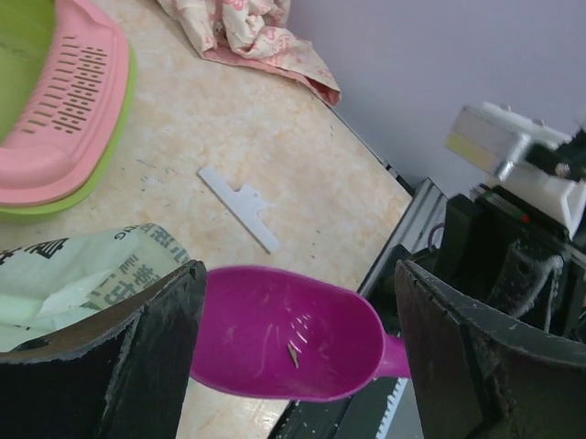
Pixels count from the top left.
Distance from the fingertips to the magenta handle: 10.9 cm.
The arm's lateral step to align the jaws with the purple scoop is 0.3 cm left.
